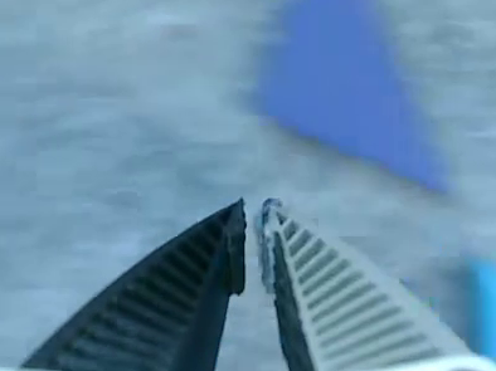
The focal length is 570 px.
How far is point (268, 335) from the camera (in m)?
0.154
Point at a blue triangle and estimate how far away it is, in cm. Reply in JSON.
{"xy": [332, 87], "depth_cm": 13.5}
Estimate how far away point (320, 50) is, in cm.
13.3
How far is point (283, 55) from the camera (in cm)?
13.4
